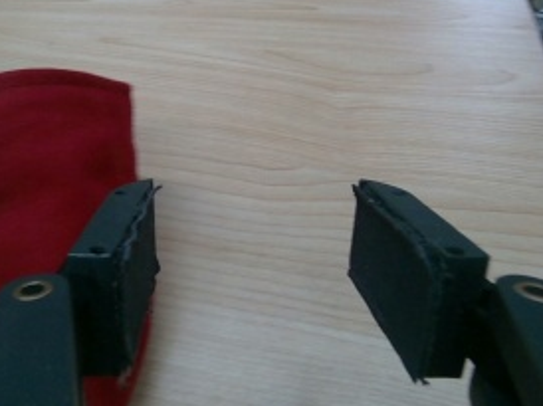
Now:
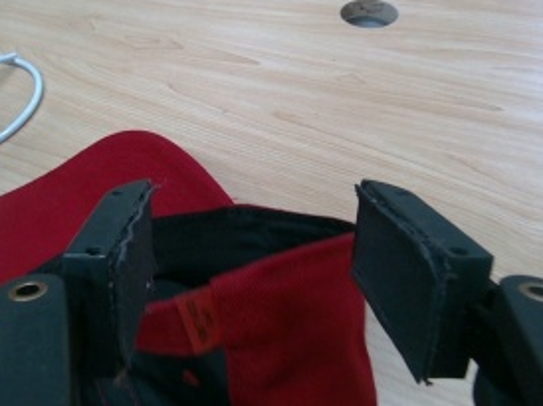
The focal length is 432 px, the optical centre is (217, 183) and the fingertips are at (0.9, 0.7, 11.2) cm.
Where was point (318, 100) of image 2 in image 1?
[145, 22]
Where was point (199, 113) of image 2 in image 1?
[23, 49]
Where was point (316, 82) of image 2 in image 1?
[145, 8]
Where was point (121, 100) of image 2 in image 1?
out of view
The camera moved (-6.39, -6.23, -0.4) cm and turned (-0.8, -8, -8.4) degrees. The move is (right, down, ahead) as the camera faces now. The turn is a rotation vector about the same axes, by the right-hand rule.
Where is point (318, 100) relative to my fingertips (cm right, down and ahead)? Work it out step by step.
In image 1: (145, 22)
Lens distortion: small
Corrected for the turn = (145, 22) rotated by (0.8, 8, 8.4) degrees = (230, 12)
Parallax in x = 230 - 318 = -88 px
Pixels from centre = 230 - 217 = 13 px
Depth = (focal length * move right - pixels from centre * move ahead) / parallax = (432 * (-6.39) - 13 * (-0.4)) / (-88) = (-2760.48 - (-5.2)) / (-88) = -2755.28 / (-88) = 31.3 cm
Right of the camera = (x - centre x) * depth / focal length = (318 - 217) * 31.3 / 432 = 7.3 cm
Down from the camera = (y - centre y) * depth / focal length = (100 - 183) * 31.3 / 432 = -6.0 cm
From the fingertips = (right, down, depth) - fingertips = (7.3, -6.0, 31.3) - (0.9, 0.7, 11.2) = (6.4, -6.7, 20.1) cm
Between the fingers? no
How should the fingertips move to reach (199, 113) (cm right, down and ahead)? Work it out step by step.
In image 1: (23, 49)
Lens distortion: small
Corrected for the turn = (23, 49) rotated by (0.8, 8, 8.4) degrees = (111, 27)
Parallax in x = 111 - 199 = -88 px
Pixels from centre = 111 - 217 = -106 px
Depth = (focal length * move right - pixels from centre * move ahead) / parallax = (432 * (-6.39) - (-106) * (-0.4)) / (-88) = (-2760.48 - 42.4) / (-88) = -2802.88 / (-88) = 31.9 cm
Right of the camera = (x - centre x) * depth / focal length = (199 - 217) * 31.9 / 432 = -1.3 cm
Down from the camera = (y - centre y) * depth / focal length = (113 - 183) * 31.9 / 432 = -5.2 cm
From the fingertips = (right, down, depth) - fingertips = (-1.3, -5.2, 31.9) - (0.9, 0.7, 11.2) = (-2.2, -5.9, 20.7) cm
Between the fingers? no
